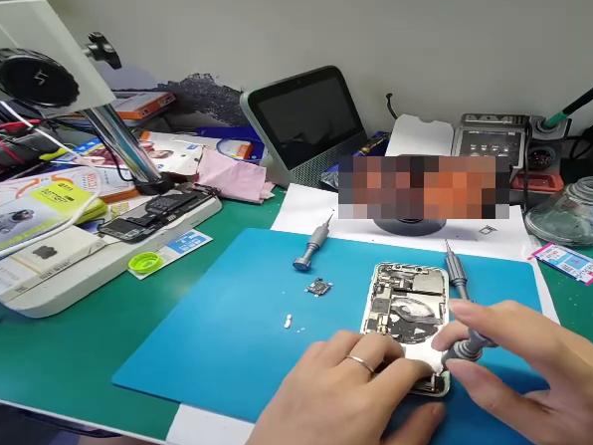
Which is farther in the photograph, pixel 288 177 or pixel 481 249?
pixel 288 177

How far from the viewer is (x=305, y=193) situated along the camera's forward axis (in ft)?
1.354

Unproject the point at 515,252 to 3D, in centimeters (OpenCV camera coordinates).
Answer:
(22.9, 4.1, 29.7)

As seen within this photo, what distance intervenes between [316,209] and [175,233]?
0.174 metres

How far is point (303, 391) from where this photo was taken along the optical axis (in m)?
0.185

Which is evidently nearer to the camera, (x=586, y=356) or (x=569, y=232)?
(x=586, y=356)

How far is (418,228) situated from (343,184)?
11.3 cm

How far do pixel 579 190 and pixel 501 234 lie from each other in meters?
0.091

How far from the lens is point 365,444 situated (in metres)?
0.152

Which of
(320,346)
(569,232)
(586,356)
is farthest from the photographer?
(569,232)

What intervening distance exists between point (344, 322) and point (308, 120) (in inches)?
28.05

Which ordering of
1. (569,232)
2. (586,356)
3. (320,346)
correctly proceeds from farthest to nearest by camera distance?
(569,232) > (320,346) > (586,356)

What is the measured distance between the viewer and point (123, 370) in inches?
10.40

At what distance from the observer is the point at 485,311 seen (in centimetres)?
13.0

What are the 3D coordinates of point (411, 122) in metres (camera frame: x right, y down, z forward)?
(0.163, -0.187, 0.435)

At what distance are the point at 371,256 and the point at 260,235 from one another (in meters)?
0.132

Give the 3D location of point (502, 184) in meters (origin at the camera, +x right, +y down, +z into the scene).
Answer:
(0.248, -0.062, 0.350)

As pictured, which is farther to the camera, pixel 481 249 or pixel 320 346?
pixel 481 249

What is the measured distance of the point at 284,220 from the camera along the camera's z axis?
397 mm

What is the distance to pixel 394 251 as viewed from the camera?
32.4 cm

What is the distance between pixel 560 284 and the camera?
0.263m

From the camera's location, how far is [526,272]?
27.8 centimetres

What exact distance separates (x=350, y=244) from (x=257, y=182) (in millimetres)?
170
